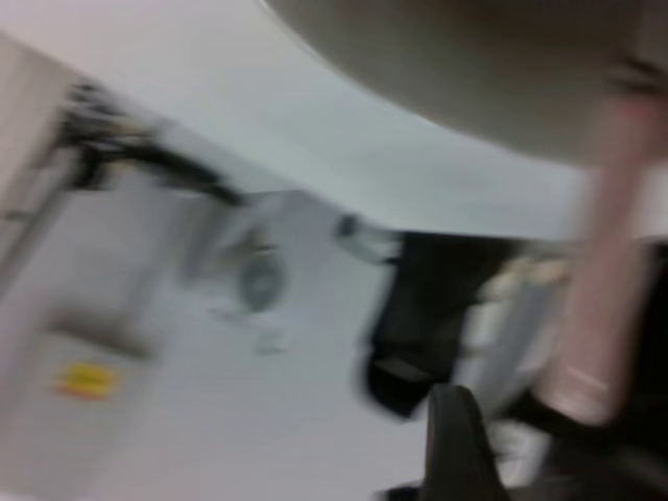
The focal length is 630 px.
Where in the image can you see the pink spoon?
[615,260]

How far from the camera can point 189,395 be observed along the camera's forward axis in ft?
9.248

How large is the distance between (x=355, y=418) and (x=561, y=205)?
7.368 feet

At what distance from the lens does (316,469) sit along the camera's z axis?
8.771 ft

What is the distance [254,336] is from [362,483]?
76.2 centimetres

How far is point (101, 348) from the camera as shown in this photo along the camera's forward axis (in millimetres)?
2704

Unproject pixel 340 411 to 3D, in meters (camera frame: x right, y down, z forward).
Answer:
(0.051, 0.644, 2.625)

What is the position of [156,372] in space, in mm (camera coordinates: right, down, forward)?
(-753, 508, 2787)

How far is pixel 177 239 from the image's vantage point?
2.732 m

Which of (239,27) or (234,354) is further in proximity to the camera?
(234,354)

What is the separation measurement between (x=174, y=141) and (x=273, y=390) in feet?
5.591

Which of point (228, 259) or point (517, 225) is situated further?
point (228, 259)

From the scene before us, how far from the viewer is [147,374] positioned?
2752mm

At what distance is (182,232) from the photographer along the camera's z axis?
8.977ft

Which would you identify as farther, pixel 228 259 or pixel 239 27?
pixel 228 259

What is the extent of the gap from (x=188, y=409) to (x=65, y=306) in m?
0.686

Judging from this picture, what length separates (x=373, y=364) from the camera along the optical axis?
1345 mm

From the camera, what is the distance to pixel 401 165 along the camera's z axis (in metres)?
0.500
